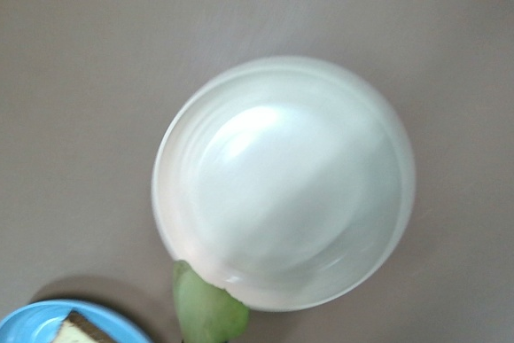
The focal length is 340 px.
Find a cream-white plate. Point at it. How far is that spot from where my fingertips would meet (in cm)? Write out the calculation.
Where the fingertips would meet: at (209, 338), depth ≈ 16.4 cm
Cream-white plate: at (284, 181), depth ≈ 28.5 cm
Ahead = object depth - fingertip depth = 28.5 - 16.4 = 12.1 cm
Right of the fingertips ≈ 5.4 cm
Down from the fingertips ≈ -8.7 cm
Total distance = √(ahead² + right² + down²) = √(12.1² + 5.4² + (-8.7)²) = 15.9 cm
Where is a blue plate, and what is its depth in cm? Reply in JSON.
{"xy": [12, 340], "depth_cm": 35.3}
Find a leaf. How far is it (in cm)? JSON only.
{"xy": [205, 320], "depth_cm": 14.2}
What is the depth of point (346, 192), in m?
0.281
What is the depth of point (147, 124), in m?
0.290
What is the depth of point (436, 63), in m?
0.251
